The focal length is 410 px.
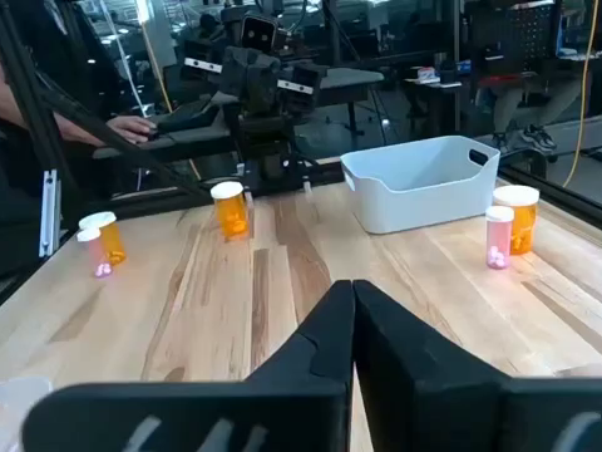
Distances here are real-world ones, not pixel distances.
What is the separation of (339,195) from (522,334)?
0.41m

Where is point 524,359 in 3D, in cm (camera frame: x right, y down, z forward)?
(17.1, 10.2, 30.1)

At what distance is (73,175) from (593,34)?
2651 mm

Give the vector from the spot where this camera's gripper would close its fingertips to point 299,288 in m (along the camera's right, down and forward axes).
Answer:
(-0.016, 0.049, 0.335)

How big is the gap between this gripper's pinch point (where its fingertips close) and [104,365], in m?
0.34

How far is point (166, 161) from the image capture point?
1059 mm

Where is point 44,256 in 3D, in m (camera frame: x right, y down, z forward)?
(-0.398, 0.048, 0.643)

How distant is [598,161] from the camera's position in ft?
9.80

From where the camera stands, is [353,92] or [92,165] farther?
[353,92]

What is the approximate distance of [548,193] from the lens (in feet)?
1.78

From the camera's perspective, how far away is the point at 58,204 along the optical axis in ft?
2.25

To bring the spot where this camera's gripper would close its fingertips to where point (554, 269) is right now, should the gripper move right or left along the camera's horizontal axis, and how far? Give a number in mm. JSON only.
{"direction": "right", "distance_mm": 244}

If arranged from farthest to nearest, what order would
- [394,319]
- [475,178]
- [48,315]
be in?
[475,178] → [48,315] → [394,319]

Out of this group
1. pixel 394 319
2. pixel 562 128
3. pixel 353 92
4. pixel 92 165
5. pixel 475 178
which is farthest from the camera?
pixel 562 128

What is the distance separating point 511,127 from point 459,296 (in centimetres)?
337.3

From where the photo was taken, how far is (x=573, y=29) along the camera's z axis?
2190 mm

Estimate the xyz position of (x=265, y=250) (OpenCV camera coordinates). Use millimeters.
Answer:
(-46, 32, 540)

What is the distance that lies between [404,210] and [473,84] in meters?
2.13

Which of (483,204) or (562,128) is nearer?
(483,204)

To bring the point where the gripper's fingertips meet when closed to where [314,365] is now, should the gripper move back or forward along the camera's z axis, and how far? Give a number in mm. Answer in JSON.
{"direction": "back", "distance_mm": 47}

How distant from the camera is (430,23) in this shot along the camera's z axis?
10.390 ft

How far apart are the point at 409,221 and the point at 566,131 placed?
11.175ft

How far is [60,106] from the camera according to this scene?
0.66 metres

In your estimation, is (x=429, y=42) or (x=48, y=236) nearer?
(x=48, y=236)

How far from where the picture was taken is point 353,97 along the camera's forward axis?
109.0 centimetres

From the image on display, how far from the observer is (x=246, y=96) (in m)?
0.56

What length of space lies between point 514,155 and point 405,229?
0.884 feet
